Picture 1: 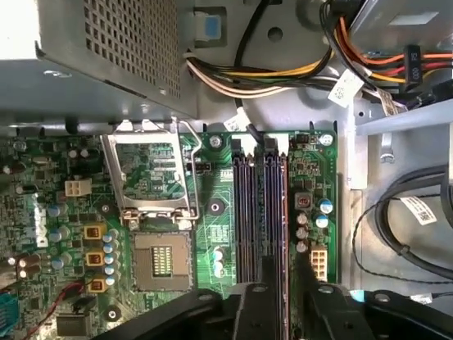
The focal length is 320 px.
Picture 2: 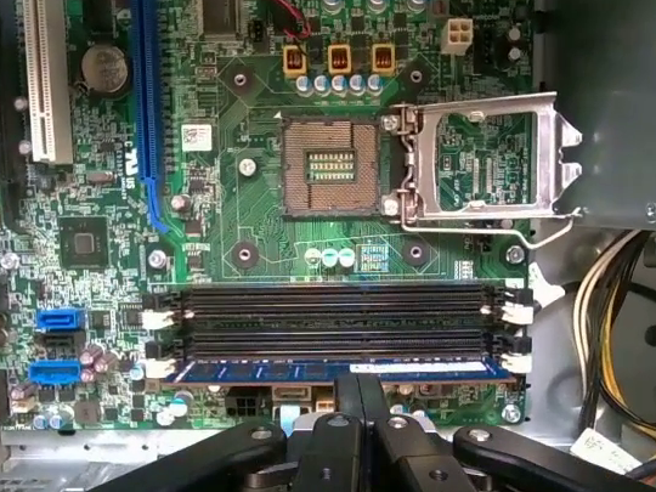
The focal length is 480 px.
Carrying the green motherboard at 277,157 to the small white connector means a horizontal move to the right in the frame.
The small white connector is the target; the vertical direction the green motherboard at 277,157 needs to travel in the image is up.
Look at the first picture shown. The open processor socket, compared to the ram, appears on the left side in the image.
